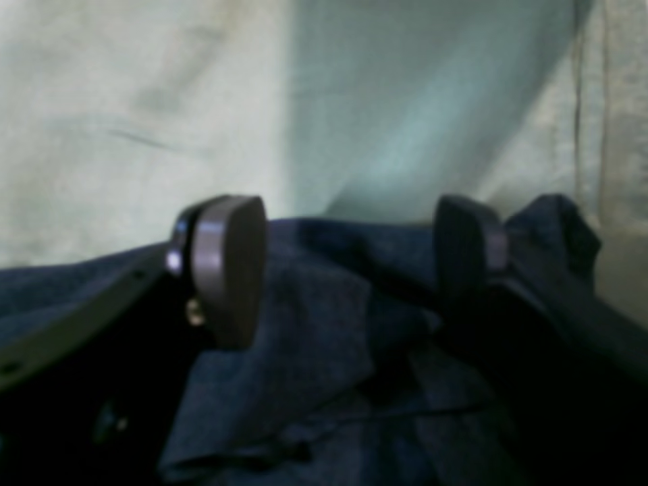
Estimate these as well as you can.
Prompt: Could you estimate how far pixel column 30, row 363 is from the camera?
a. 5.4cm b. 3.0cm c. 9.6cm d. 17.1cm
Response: a.

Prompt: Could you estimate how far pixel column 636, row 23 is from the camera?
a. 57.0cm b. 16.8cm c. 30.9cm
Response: b.

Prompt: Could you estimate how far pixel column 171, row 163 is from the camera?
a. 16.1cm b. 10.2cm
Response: a.

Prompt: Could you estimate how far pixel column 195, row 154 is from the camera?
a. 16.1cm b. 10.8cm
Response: a.

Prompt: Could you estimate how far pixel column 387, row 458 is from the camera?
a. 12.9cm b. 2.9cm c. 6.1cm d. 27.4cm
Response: a.

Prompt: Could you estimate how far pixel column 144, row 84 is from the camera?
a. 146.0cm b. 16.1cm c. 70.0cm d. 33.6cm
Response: b.

